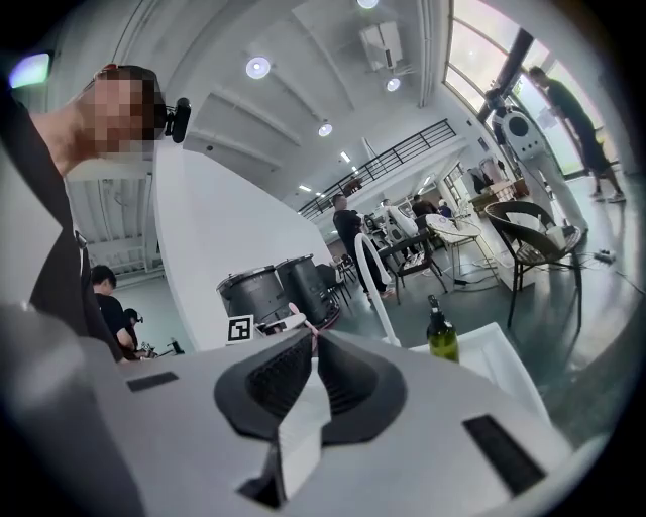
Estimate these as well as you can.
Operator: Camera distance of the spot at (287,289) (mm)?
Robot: 1966 mm
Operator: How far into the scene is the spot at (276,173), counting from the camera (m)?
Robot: 6.609 m
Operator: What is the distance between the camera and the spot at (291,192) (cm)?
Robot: 797.2 cm
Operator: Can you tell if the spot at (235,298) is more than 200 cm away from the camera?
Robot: no
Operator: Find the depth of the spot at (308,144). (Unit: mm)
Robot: 5809 mm
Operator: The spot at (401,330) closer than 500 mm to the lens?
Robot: no
